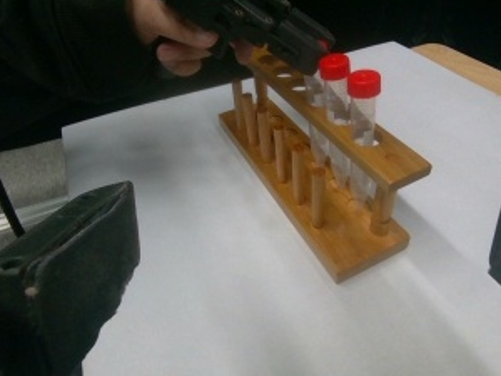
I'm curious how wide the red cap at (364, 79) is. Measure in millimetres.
19
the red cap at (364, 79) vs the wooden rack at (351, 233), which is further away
wooden rack
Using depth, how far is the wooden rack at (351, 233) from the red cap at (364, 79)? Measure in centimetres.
12.0
